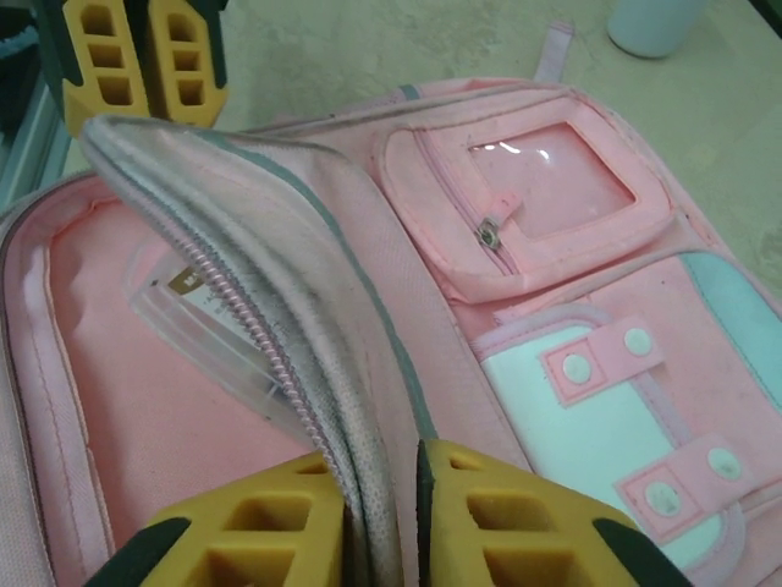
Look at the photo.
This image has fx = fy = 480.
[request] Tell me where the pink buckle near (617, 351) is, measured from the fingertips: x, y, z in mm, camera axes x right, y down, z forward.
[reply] (100, -7, 117)
